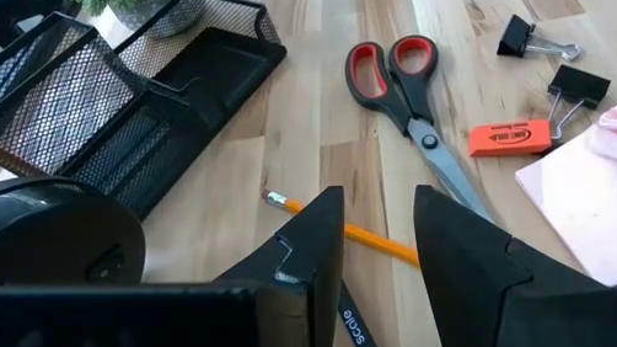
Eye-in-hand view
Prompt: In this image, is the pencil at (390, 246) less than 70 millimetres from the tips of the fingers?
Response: no

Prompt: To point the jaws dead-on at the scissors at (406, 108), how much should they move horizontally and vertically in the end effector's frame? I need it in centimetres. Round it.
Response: 3 right / 2 down

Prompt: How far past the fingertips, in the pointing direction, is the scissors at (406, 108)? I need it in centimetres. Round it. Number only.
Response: 18

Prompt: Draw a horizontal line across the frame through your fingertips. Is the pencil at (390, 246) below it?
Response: yes

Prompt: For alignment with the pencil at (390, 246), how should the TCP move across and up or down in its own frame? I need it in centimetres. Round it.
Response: 1 right / 8 down

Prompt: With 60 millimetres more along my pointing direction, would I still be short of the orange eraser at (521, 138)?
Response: yes

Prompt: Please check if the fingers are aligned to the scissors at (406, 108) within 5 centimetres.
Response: yes

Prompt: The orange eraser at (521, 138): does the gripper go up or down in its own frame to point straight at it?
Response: down

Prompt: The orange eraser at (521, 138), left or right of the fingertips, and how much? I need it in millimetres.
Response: 96 right

